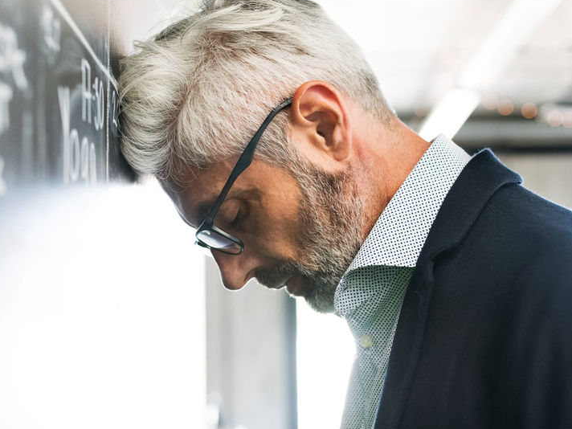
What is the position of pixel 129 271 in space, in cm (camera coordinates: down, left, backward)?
(8, 21, -114)

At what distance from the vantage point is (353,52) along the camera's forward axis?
4.13ft

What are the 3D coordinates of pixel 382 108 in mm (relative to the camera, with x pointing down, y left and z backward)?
(-160, -147, -1265)

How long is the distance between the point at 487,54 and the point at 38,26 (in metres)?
4.59

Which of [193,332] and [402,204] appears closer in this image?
[402,204]

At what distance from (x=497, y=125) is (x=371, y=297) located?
25.2 ft

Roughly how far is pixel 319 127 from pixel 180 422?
0.80 m

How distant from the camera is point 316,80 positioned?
45.8 inches

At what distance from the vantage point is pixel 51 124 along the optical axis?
698 mm

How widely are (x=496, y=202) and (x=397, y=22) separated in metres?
4.80

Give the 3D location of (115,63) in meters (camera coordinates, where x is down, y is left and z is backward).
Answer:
(-0.20, 0.22, -1.08)

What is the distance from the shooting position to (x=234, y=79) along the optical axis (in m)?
1.17

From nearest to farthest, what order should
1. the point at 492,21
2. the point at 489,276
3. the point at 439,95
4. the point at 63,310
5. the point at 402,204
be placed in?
the point at 63,310 → the point at 489,276 → the point at 402,204 → the point at 492,21 → the point at 439,95

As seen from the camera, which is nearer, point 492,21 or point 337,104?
point 337,104

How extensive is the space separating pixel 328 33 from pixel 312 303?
44 cm

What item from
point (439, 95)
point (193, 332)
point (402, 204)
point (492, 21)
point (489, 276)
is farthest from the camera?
point (439, 95)

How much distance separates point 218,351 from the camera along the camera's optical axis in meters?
9.01

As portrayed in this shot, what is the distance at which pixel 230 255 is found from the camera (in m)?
1.32

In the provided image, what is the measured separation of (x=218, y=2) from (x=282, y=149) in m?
0.25

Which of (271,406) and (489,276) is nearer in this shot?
(489,276)

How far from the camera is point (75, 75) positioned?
2.61 ft

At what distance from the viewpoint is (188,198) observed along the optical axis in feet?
4.16

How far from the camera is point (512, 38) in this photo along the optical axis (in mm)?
4585
